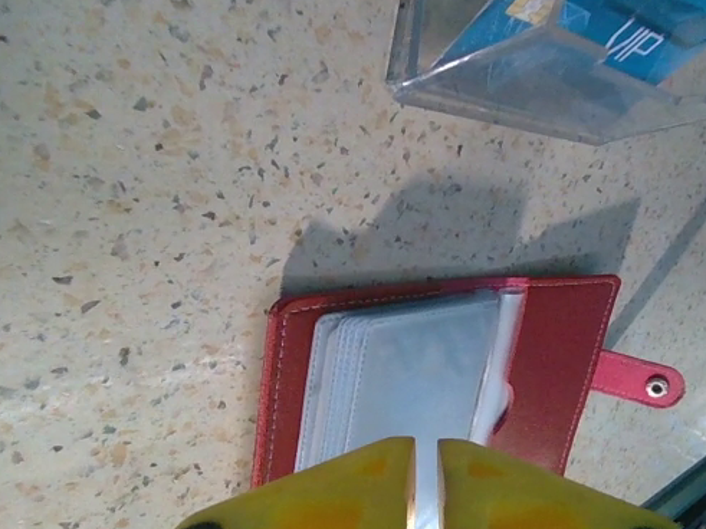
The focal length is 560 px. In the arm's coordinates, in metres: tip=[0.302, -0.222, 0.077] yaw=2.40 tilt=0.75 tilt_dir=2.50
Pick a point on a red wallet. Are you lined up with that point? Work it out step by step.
Red wallet: pixel (560, 360)
Going straight down, the gripper lands at: (247, 323)
Offset right in the picture ≈ 0.125 m
Offset up in the picture ≈ -0.059 m
Picture right, in the arm's axes = (cos(yaw), sin(yaw)) = (cos(2.40), sin(2.40)) = (-0.737, 0.675)
Picture up, in the arm's axes = (-sin(yaw), cos(yaw)) = (-0.675, -0.737)
Move = offset right * picture right + offset up * picture up = 0.125 * (-0.737, 0.675) + (-0.059) * (-0.675, -0.737) = (-0.052, 0.128) m
New position = tip + move = (0.302, -0.222) + (-0.052, 0.128) = (0.250, -0.094) m
Length of the move = sqrt((-0.052)^2 + 0.128^2) = 0.138 m
Lined up (within 0.02 m)? 0.138 >= 0.02, so no
